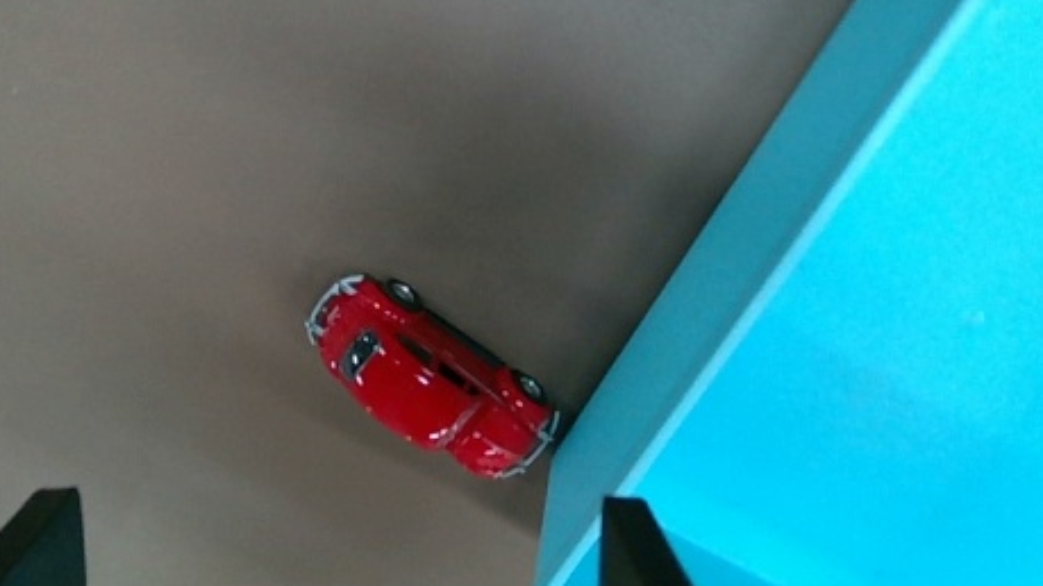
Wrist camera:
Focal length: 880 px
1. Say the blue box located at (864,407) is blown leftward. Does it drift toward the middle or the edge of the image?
The middle.
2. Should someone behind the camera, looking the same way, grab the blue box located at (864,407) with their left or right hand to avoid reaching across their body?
Right.
